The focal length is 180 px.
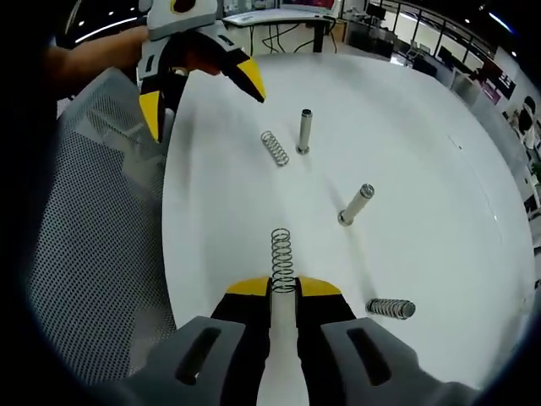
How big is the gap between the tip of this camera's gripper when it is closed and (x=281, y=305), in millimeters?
30

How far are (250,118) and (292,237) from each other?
18.5 cm

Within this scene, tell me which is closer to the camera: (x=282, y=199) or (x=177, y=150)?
(x=282, y=199)

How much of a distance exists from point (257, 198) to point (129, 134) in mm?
228

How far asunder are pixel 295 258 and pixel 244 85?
173 millimetres

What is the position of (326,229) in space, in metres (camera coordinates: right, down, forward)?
(0.047, 0.028, 0.168)

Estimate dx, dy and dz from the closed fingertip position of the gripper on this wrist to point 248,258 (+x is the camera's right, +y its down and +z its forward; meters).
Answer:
(-0.031, -0.009, 0.031)

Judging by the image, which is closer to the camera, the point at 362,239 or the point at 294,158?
the point at 362,239

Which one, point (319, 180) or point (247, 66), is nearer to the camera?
point (247, 66)

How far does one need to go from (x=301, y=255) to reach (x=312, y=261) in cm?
1.2

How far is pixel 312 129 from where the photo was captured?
0.768 feet

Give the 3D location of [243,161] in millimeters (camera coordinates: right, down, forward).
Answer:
(-41, -46, 208)

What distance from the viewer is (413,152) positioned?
22.0 centimetres

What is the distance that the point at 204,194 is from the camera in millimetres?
188

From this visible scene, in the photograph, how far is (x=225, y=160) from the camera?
0.211 metres

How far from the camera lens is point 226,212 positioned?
7.01 inches

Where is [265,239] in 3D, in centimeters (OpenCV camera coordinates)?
(-1.1, 3.6, 16.5)

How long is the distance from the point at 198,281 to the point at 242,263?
47 mm

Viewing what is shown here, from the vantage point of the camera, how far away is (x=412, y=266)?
143mm

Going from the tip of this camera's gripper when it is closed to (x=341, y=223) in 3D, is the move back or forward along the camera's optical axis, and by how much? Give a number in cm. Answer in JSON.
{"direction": "forward", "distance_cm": 4.4}

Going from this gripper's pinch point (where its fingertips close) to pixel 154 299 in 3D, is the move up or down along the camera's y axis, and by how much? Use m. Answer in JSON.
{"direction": "down", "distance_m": 0.046}

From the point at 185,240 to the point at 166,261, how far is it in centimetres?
3.2

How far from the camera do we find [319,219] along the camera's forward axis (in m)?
0.173

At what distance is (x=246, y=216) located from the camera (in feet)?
0.578

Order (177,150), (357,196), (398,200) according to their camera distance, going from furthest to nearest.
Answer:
(177,150)
(398,200)
(357,196)

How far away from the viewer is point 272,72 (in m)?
0.339

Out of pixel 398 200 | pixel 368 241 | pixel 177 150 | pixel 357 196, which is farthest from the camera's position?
pixel 177 150
